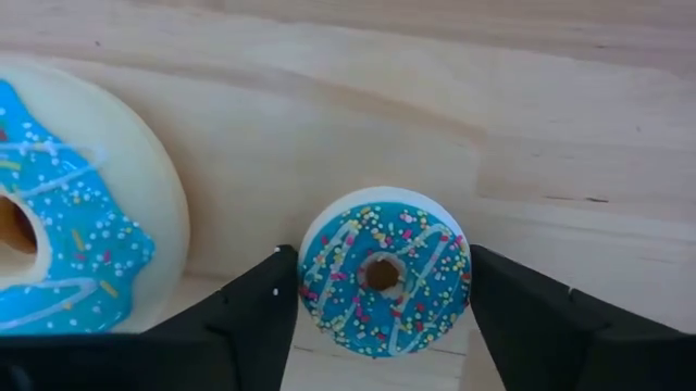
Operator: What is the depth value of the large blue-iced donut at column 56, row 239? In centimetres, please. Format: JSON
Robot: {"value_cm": 7.9}
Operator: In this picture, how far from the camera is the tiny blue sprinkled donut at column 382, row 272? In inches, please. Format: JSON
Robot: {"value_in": 3.9}
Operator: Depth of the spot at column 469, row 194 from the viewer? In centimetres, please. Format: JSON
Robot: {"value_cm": 10.7}
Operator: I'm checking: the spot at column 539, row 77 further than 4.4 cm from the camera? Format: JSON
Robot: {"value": true}
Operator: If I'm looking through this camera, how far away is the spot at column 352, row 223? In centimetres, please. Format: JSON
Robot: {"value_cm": 9.0}
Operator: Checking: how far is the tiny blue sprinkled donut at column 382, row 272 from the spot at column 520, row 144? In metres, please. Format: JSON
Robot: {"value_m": 0.055}
